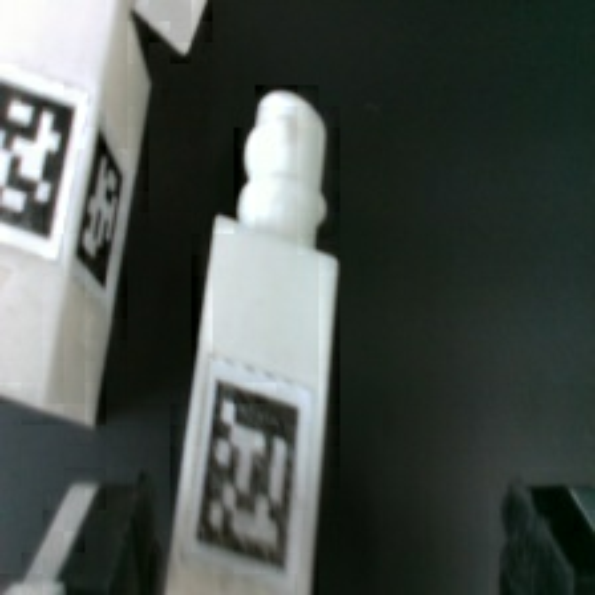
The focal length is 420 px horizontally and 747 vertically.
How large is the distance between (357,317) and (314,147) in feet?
0.115

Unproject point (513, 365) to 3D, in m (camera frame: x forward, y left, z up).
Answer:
(0.136, -0.068, -0.013)

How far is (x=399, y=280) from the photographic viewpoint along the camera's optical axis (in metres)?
0.136

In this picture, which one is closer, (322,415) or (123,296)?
(322,415)

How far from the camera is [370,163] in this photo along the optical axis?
141 millimetres

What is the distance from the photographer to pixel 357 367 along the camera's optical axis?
0.428ft

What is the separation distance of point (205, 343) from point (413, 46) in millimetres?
98

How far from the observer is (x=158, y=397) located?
12.4 cm

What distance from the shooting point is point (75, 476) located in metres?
0.118

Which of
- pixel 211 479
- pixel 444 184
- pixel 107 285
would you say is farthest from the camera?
pixel 444 184

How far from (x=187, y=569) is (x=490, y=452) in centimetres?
9.2

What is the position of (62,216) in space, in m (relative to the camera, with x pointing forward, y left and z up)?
(0.099, 0.056, 0.010)

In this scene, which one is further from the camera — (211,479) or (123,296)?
(123,296)

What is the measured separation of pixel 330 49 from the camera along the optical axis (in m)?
0.146

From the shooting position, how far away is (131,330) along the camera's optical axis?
126 mm

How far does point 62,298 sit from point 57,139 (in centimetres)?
2.3

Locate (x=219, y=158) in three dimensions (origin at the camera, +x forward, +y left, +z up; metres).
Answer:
(0.136, 0.027, 0.025)

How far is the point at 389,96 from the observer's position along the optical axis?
145 mm

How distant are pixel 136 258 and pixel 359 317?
70 mm

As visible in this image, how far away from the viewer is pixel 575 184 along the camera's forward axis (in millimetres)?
147

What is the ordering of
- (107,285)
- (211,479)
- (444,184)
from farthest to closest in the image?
(444,184) → (107,285) → (211,479)

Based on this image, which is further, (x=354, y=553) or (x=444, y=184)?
(x=444, y=184)

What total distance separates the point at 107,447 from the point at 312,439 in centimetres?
6.3
